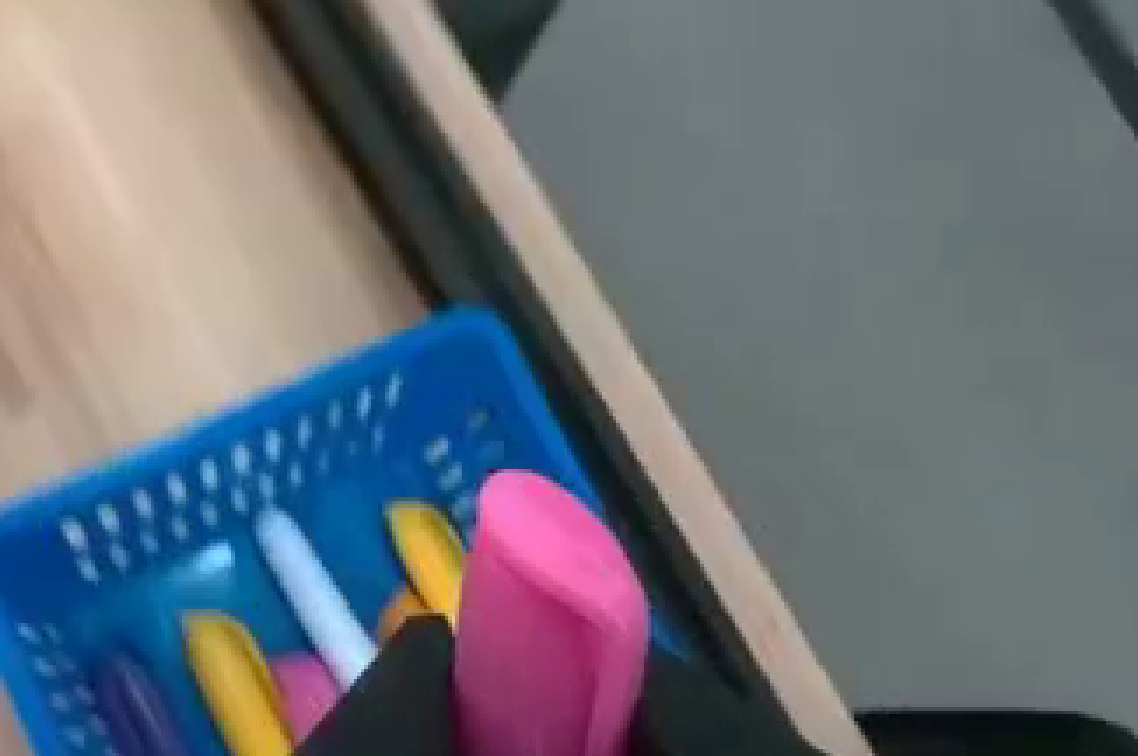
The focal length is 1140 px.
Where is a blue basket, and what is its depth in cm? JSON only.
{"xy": [113, 554], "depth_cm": 23.0}
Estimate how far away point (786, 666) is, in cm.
28.4
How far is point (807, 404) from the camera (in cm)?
129.7
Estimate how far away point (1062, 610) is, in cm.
131.7
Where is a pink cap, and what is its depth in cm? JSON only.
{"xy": [551, 649], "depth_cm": 8.0}
